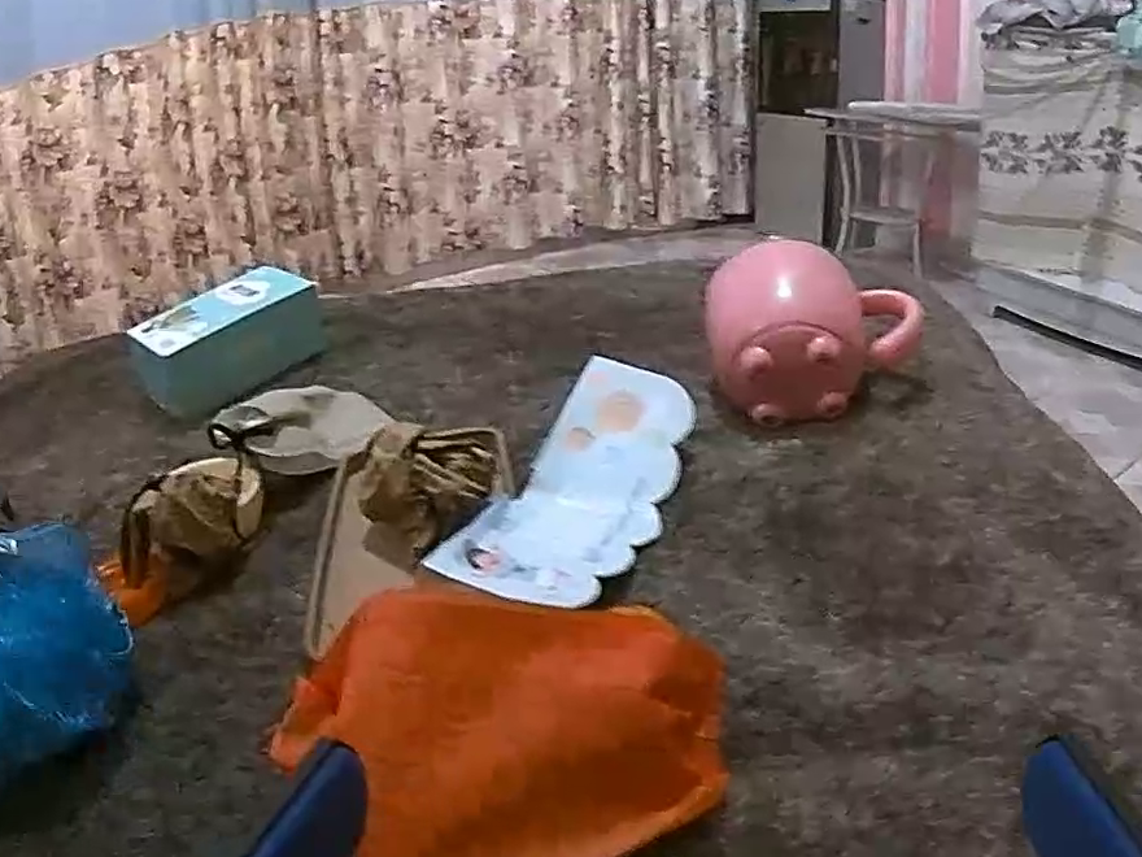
Can you estimate how wide the pink pig mug actually is in millimetres? Format: JSON
=> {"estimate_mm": 89}
I want to know how far the orange bag at (518, 729) is from the crumpled blue plastic bag at (21, 664). In millimetres, please. Format: JSON
=> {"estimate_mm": 141}
I want to know how far the pink pig mug at (793, 340) is from the teal box at (229, 336). In millimetres, please. Format: JSON
=> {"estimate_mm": 317}
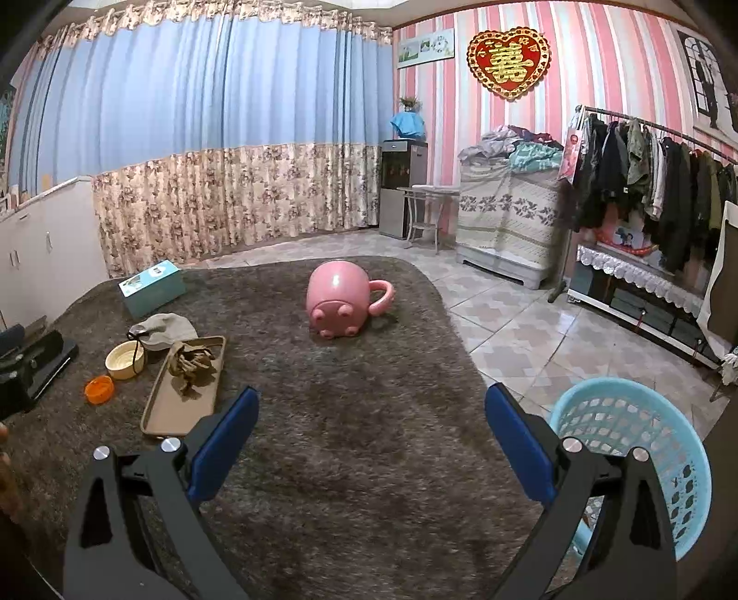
Can you estimate how wide the pink mug actually is in millimetres? Format: JSON
=> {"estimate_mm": 83}
I want to know how far the tan tray at (177, 406) is from the pink mug at (343, 303). In millimetres, please. Format: JSON
=> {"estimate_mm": 206}
I want to know how far the grey crumpled wrapper at (162, 328) is from the brown crumpled scrap at (191, 361). In millimetres, please. Format: JSON
=> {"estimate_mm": 108}
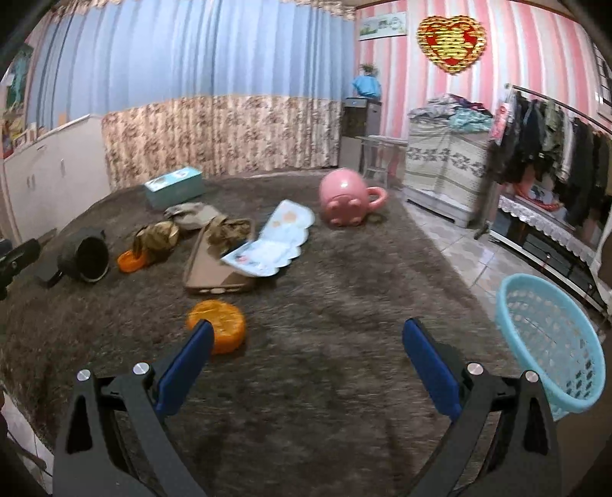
I want to know how far the tan phone case at (210, 268) is from the pink mug at (344, 203). In millimetres, please. Format: JSON
=> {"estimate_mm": 200}
